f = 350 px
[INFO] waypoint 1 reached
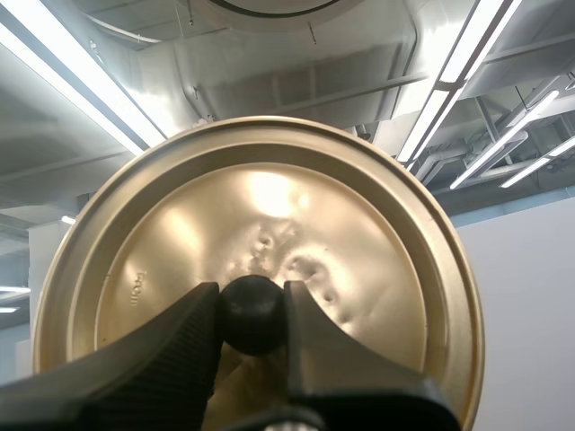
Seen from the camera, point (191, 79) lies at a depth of 223 centimeters.
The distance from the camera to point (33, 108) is 214 centimeters.
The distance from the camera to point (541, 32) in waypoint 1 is 237 centimeters.
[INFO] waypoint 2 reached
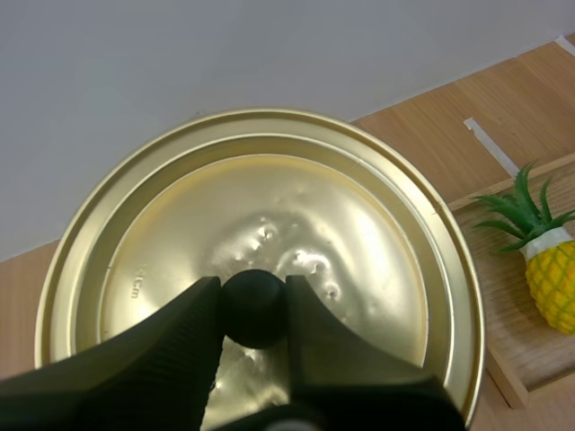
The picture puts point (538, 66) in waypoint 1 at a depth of 273 centimeters.
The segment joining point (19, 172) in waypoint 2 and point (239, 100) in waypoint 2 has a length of 20 centimeters.
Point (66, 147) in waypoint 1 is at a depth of 253 centimeters.
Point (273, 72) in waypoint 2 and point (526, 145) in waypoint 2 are 27 centimeters apart.
